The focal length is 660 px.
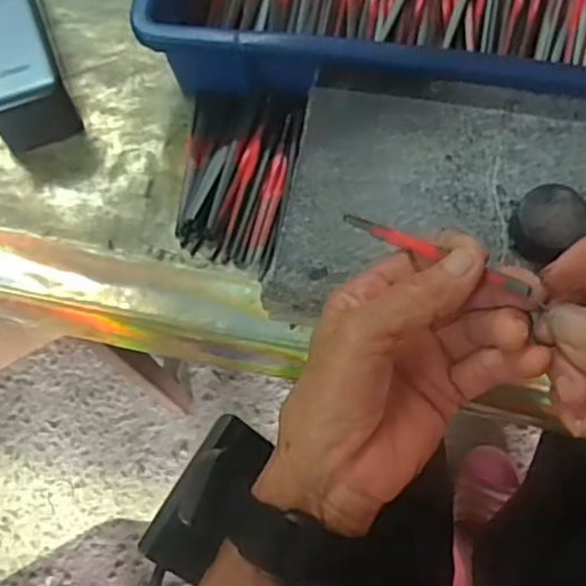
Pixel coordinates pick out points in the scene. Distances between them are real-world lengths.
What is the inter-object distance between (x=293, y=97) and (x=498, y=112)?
126 mm

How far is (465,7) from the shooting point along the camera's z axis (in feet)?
1.475

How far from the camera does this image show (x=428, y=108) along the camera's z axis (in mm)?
407

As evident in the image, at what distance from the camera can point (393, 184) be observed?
392mm

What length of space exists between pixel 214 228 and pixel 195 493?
21.2cm

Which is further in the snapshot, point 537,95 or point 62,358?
point 62,358

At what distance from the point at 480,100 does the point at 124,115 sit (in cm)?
23.6

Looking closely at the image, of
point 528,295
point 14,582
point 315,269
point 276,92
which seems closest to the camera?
point 528,295

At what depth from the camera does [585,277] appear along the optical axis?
23.2cm

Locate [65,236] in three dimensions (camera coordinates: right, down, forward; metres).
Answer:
(-0.150, -0.036, 0.443)

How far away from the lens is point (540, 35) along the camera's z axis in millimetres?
444

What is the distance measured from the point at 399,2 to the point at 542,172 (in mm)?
153

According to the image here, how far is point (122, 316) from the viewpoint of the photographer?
450mm

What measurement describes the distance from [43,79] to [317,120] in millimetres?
176

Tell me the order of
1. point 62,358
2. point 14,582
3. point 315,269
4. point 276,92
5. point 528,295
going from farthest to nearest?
point 62,358 → point 14,582 → point 276,92 → point 315,269 → point 528,295

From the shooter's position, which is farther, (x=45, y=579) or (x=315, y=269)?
(x=45, y=579)

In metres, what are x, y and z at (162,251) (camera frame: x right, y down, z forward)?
(-0.086, -0.026, 0.441)

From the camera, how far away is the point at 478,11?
44.9 centimetres

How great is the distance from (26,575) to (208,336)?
63.4cm

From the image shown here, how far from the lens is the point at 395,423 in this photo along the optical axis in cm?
25.2

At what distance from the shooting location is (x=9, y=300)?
0.461 metres

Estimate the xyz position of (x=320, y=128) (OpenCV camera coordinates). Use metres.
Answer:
(0.016, -0.096, 0.404)

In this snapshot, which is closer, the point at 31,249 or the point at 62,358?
the point at 31,249
